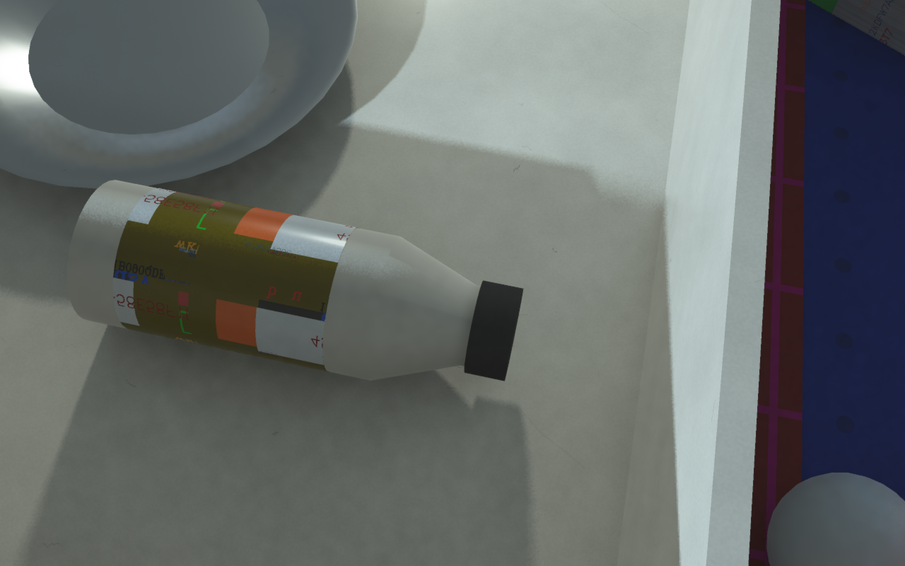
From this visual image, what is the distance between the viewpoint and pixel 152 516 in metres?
0.294

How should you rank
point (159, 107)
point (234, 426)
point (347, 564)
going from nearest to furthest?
point (347, 564), point (234, 426), point (159, 107)

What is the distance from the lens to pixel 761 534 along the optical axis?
29.8 cm

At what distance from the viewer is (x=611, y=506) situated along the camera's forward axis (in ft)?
0.981

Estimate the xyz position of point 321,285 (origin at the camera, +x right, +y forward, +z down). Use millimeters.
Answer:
(-39, 285, 1)

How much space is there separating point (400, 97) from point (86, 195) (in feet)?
0.414

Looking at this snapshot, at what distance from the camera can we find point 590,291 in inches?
13.37

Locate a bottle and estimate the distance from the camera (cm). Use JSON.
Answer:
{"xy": [282, 287], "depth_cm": 28.6}

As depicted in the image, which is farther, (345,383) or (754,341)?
(345,383)

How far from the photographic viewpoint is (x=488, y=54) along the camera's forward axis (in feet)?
1.308

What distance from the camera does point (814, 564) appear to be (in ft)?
0.848

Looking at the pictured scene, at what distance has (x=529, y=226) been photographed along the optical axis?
35.4 cm

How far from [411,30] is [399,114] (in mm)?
47

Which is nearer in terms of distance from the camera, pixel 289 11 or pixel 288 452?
pixel 288 452

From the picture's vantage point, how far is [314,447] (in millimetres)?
306

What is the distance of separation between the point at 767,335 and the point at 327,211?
0.165 m

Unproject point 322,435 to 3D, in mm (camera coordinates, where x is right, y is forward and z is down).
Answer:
(-42, 309, 49)

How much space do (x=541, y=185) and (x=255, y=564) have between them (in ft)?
0.562
